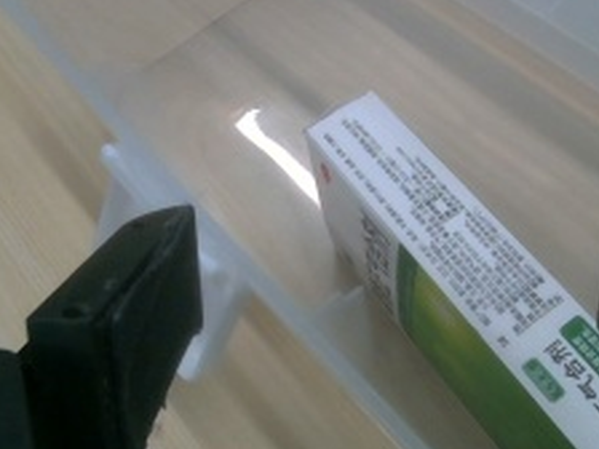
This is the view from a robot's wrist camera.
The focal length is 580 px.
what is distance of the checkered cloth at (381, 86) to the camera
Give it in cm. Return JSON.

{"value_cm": null}

